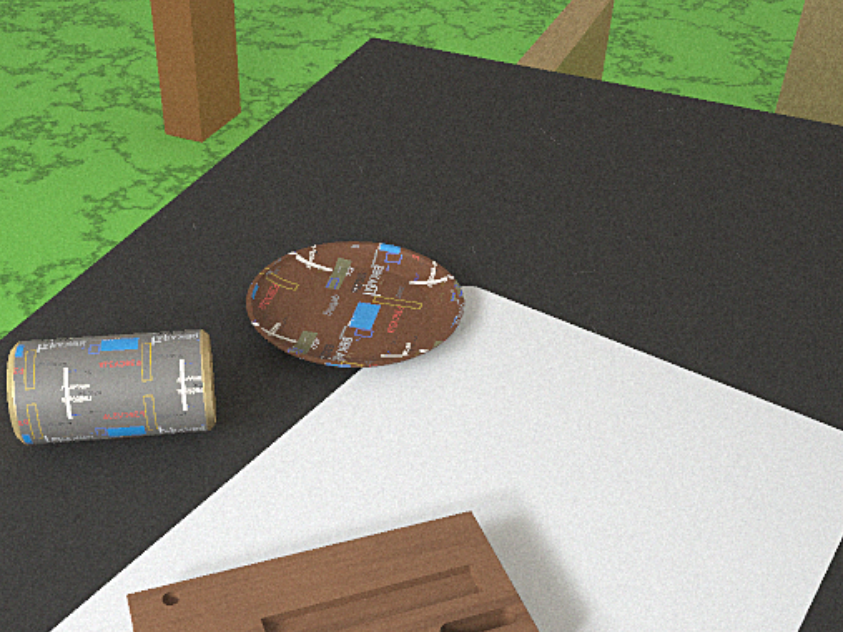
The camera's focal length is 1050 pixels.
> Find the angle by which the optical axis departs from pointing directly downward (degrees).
55
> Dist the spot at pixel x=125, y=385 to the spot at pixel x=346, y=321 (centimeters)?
20
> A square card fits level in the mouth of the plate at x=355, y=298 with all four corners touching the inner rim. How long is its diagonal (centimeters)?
16
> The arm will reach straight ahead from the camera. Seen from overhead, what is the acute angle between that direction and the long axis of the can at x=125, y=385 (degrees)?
78
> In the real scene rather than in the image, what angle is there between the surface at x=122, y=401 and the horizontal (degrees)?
68
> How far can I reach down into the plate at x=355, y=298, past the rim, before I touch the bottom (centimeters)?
1
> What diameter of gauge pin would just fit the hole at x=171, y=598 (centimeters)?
1
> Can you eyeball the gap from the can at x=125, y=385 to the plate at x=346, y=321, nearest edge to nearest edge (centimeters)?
5
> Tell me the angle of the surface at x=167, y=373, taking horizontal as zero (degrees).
41
